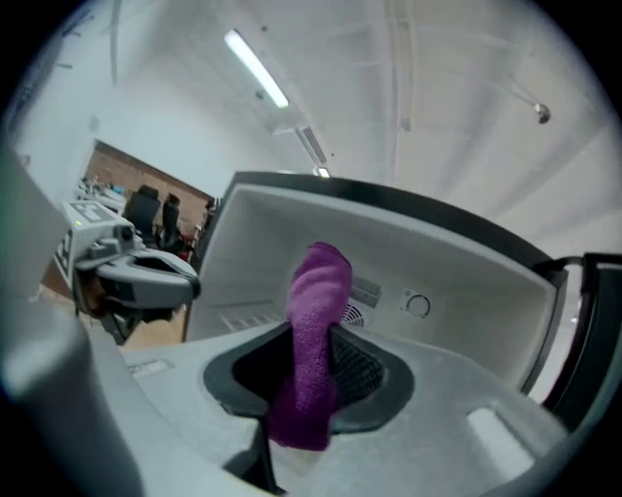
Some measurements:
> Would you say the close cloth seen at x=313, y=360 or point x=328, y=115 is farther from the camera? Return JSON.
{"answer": "point x=328, y=115"}
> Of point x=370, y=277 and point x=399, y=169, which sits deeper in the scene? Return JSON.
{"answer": "point x=399, y=169"}
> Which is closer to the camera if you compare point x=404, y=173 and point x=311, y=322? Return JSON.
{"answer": "point x=311, y=322"}
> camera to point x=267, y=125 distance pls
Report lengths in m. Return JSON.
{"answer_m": 2.61}
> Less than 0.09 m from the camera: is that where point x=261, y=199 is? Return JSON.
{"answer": false}
